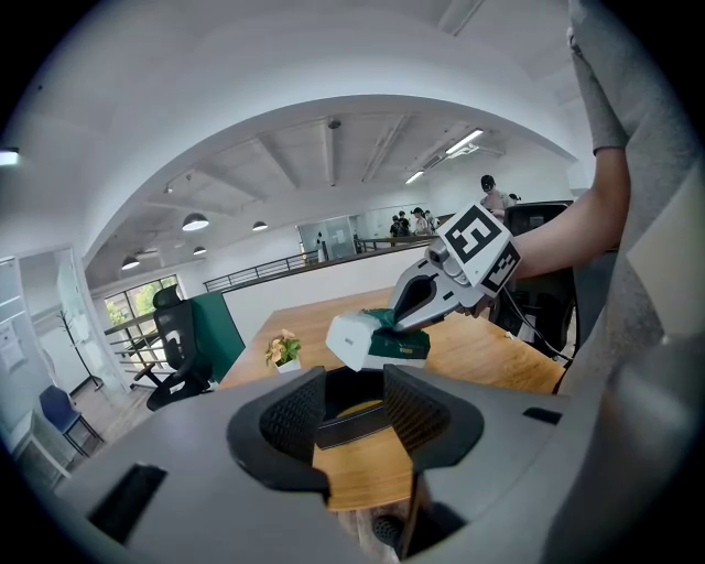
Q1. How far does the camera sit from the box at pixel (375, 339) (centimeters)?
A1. 17.9cm

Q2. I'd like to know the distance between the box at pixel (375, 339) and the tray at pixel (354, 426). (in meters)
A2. 0.207m

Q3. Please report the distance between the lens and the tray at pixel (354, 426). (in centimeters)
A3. 24.4cm

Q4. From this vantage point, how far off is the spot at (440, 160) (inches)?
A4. 140.2in

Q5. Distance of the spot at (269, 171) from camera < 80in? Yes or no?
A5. no

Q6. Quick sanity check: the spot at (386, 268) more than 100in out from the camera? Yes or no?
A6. no

